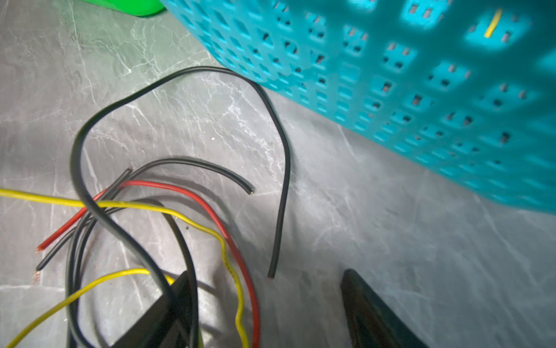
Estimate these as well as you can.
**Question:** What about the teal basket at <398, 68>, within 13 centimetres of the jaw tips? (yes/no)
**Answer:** yes

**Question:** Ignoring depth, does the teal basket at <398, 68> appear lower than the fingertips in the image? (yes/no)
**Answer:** no

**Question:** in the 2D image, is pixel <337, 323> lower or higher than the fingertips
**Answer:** lower

